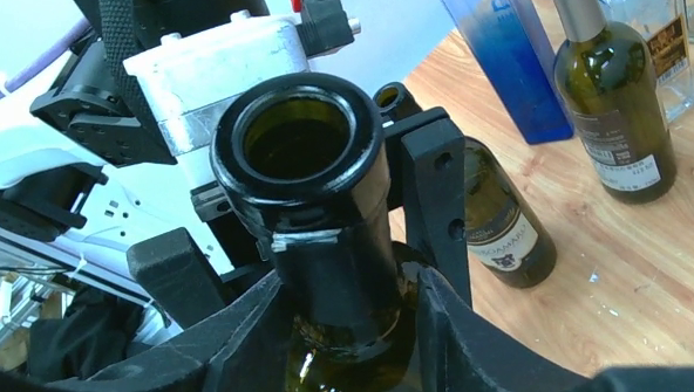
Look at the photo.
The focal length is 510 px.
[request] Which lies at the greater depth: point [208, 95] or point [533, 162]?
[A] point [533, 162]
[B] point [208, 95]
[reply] A
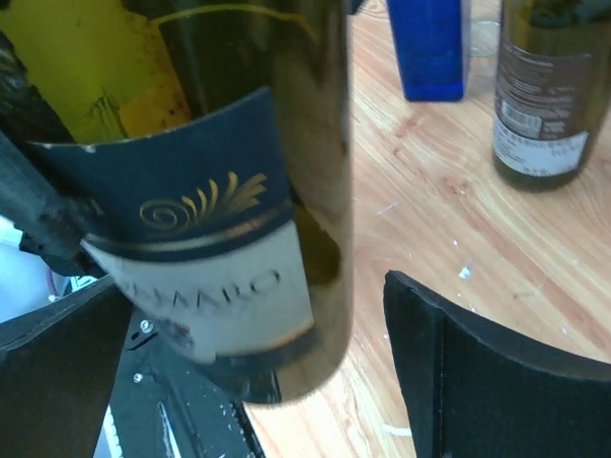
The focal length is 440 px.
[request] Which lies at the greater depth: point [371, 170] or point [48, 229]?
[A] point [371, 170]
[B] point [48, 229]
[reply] A
